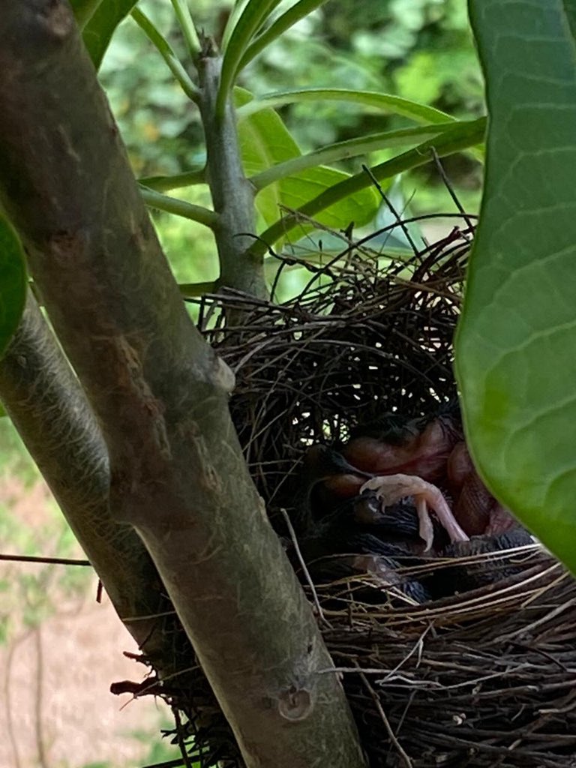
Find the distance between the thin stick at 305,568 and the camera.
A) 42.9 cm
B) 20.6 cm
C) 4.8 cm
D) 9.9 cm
A
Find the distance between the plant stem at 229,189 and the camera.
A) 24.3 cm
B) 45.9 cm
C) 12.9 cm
B
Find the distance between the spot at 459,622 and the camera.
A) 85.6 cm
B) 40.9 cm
B
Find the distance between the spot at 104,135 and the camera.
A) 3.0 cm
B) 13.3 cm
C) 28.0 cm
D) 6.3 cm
C
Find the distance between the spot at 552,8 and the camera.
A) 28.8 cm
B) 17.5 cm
A
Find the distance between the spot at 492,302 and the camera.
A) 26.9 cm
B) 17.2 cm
A
